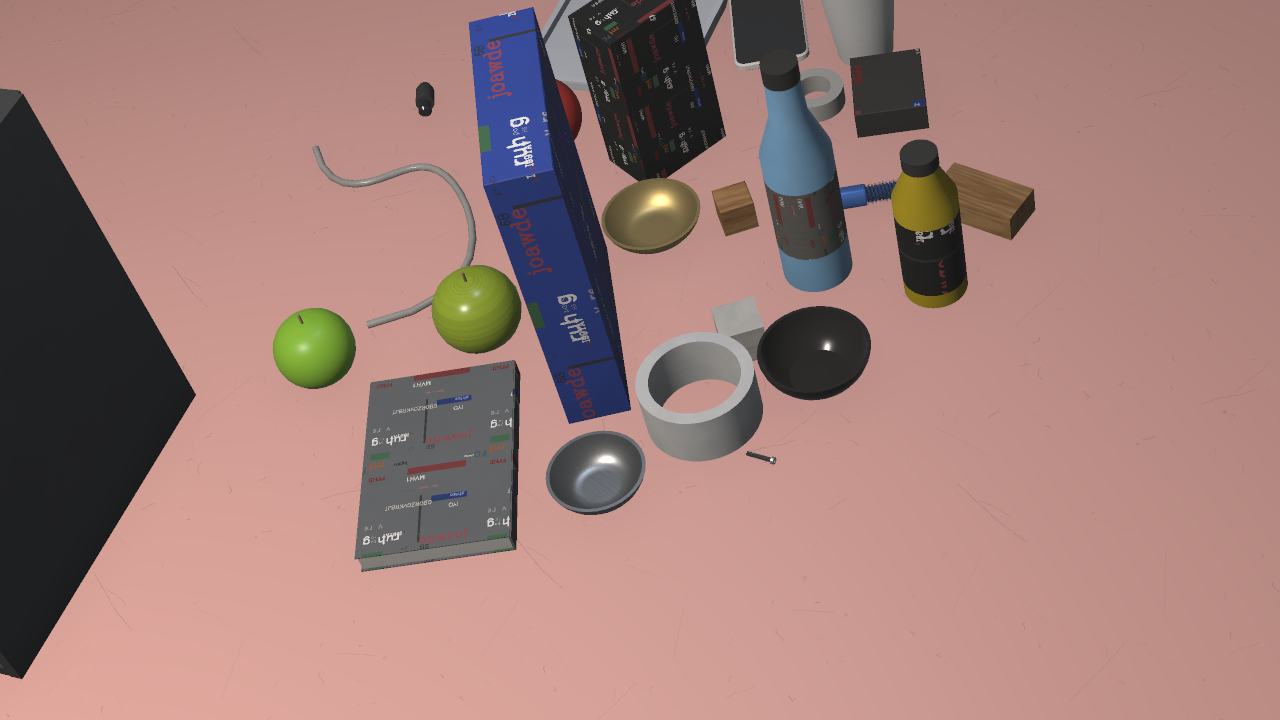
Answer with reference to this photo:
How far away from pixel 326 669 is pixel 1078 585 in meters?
0.573

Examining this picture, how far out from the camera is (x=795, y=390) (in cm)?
154.7

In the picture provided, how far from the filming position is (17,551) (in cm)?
153.0

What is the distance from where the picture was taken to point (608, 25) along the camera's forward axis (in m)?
1.674

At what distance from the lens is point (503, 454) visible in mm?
1585

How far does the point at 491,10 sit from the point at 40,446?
0.716 meters

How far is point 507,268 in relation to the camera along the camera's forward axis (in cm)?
175.5

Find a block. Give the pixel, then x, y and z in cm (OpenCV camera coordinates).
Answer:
[991,201], at (29.9, -13.5, 165.2)

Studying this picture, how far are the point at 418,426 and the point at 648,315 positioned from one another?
0.222 m

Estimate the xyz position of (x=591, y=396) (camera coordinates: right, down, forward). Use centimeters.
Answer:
(-4.0, 3.0, 159.4)

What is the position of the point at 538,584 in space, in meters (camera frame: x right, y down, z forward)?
(-0.079, 0.175, 1.514)

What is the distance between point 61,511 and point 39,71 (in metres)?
0.710

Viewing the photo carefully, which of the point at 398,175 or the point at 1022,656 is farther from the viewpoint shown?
the point at 398,175

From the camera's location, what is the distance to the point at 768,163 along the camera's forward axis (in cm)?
156.5

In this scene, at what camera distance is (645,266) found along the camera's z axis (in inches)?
67.74

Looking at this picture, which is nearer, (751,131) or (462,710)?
(462,710)

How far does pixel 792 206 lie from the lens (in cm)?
158.5

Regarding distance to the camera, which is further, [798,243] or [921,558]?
[798,243]
